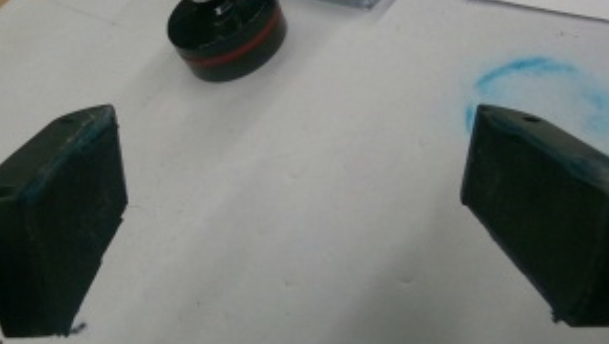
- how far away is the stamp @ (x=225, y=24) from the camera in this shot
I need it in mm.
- 190 mm
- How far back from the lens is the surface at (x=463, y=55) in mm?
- 173 mm
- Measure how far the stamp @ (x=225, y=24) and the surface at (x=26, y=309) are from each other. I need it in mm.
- 148 mm
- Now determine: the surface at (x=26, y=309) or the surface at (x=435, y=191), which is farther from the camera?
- the surface at (x=435, y=191)
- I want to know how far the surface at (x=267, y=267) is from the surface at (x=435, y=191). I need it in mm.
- 59 mm
